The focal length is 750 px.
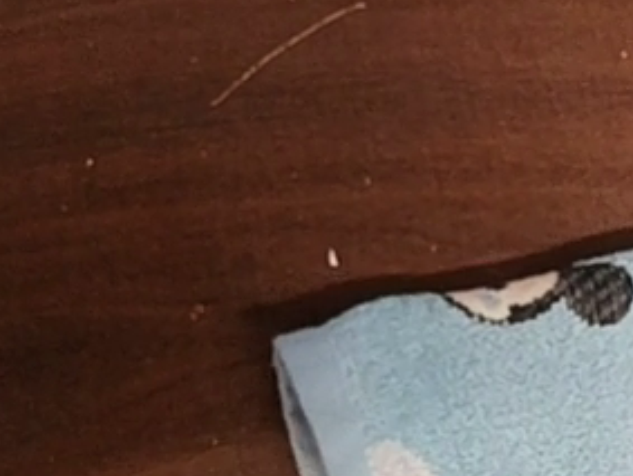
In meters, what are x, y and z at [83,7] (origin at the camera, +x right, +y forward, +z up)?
(-0.069, 0.206, 0.066)

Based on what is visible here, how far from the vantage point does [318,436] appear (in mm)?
187

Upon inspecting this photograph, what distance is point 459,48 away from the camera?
8.71 inches

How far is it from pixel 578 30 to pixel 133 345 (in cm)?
16.8

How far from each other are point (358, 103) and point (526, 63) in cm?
5.6

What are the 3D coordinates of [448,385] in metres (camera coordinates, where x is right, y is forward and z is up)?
(0.035, 0.194, -0.039)

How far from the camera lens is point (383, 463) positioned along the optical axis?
0.188 metres

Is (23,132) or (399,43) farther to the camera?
(399,43)

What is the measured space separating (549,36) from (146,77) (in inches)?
4.90

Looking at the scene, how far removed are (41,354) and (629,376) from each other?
16.5 cm

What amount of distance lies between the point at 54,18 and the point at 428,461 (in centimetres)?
16.1

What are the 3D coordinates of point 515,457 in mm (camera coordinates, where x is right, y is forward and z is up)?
(53, 193, -60)

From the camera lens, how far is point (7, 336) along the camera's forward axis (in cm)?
18.8

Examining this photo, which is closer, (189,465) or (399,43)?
(189,465)

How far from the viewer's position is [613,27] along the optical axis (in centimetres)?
23.2

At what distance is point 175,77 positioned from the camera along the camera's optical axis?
206mm

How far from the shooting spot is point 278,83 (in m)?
0.211

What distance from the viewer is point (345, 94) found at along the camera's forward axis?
21.3 centimetres

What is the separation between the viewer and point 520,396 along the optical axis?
197mm

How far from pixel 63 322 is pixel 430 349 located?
98 mm
